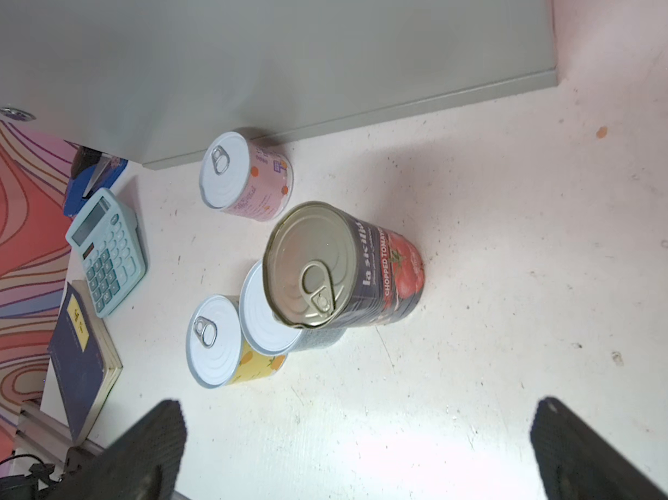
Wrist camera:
Q: Find: distance between gripper tips and the pink can.
A: 28.3 cm
